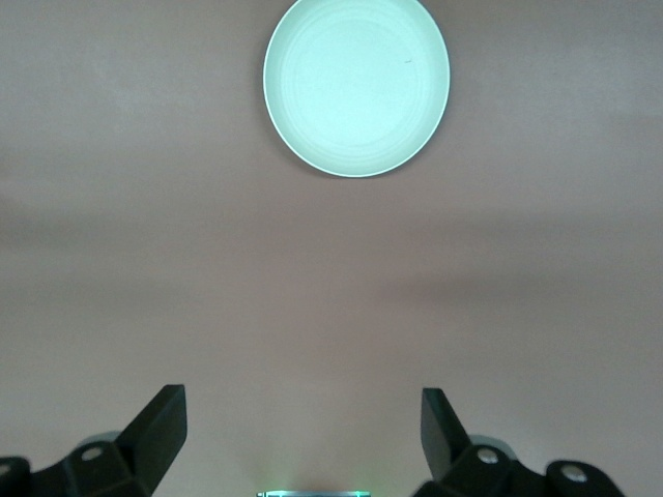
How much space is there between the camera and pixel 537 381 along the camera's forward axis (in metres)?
0.61

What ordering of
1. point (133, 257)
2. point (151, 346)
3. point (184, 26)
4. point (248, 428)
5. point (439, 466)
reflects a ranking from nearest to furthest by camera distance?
point (439, 466)
point (184, 26)
point (133, 257)
point (151, 346)
point (248, 428)

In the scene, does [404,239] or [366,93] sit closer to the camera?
[366,93]

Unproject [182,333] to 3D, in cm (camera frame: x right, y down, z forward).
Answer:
(-22.4, 12.4, 59.2)

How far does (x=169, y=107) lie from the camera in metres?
0.51

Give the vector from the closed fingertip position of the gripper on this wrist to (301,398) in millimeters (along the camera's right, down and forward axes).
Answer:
(-39, 170, 458)

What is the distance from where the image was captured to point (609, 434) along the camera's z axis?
63.8cm

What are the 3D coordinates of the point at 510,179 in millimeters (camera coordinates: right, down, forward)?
(235, -94, 533)

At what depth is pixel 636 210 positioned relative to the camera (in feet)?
1.78

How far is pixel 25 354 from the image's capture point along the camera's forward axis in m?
0.60

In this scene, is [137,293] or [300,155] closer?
[300,155]

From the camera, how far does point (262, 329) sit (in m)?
0.59

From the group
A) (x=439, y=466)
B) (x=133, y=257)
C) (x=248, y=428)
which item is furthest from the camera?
(x=248, y=428)

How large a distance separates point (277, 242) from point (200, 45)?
0.870 ft

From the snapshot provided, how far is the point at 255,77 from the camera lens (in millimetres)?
498

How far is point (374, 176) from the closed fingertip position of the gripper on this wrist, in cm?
40.5

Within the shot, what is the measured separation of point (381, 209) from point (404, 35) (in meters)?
0.21

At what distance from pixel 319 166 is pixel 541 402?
500mm

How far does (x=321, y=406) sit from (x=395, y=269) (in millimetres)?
249

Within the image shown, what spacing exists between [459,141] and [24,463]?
1.701 ft

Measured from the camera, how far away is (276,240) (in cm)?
55.5

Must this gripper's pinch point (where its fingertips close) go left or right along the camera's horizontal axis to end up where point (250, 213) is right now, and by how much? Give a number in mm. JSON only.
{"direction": "left", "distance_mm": 103}

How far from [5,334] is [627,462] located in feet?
3.27

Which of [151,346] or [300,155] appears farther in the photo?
[151,346]

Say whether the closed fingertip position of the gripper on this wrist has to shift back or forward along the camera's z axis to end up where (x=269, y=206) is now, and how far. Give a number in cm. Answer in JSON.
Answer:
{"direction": "forward", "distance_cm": 37.8}

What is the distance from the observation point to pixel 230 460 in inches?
25.73

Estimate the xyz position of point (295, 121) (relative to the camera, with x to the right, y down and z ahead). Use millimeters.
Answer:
(-49, -163, 508)
